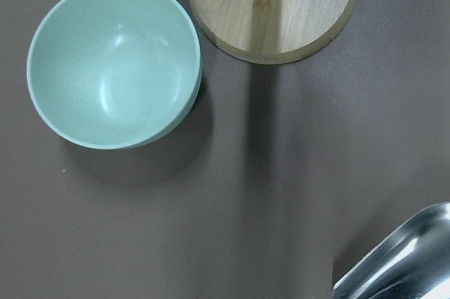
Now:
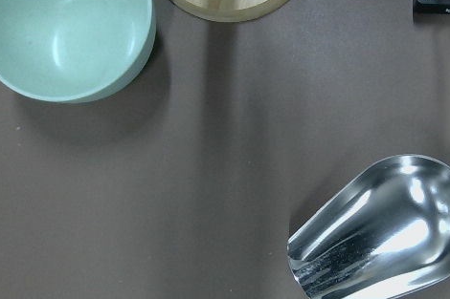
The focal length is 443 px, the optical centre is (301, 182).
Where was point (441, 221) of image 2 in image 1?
out of view
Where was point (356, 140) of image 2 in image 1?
[400, 183]
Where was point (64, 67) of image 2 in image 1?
[110, 112]
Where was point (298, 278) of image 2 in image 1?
out of view
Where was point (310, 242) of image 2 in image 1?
[356, 288]
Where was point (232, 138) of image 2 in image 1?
[274, 180]
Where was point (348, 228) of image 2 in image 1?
[393, 274]
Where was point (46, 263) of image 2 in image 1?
out of view
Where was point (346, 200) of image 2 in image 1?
[392, 246]
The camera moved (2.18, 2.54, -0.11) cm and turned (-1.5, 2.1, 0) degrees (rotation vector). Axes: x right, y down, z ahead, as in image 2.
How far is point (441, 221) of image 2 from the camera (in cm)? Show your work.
Match in image 1: out of view, so can't triangulate
Estimated depth ≈ 33.4 cm
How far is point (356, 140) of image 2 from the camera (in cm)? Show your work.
Match in image 1: (400, 183)
Lens distortion: small
With the camera's turn undone = (400, 183) rotated by (1.5, -2.1, 0) degrees = (383, 171)
Disparity in y = 171 - 140 = 31 px
Pixels from centre = 171 - 182 = -11 px
Depth = (focal length · move down - pixels from centre · move ahead) / disparity = (443 · 2.54 - (-11) · (-0.11)) / 31 = (1125.22 - 1.21) / 31 = 1124.01 / 31 = 36.3 cm
